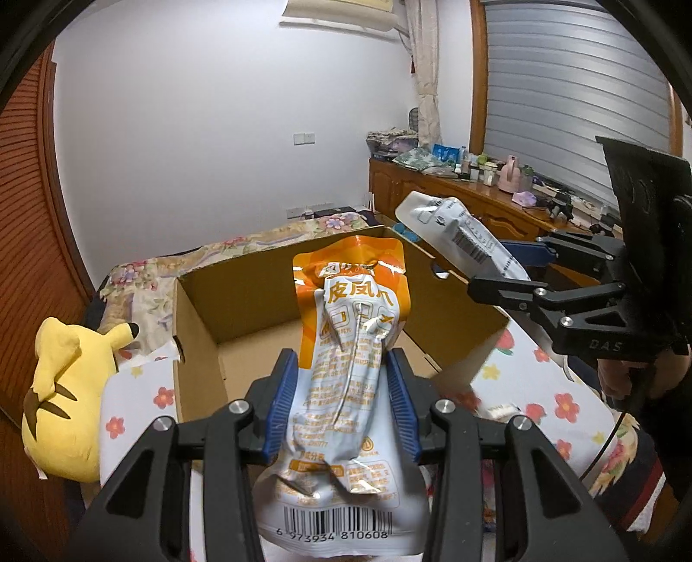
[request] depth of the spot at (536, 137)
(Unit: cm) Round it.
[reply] 116 centimeters or so.
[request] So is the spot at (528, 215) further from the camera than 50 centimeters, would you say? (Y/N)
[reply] Y
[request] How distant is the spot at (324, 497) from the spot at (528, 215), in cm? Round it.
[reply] ~141 centimeters
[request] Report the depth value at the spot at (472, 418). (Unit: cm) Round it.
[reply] It's 7 centimeters away.
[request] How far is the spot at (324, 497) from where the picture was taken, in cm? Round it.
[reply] It's 7 centimeters away.
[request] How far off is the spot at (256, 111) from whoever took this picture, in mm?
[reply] 1513 millimeters, roughly.
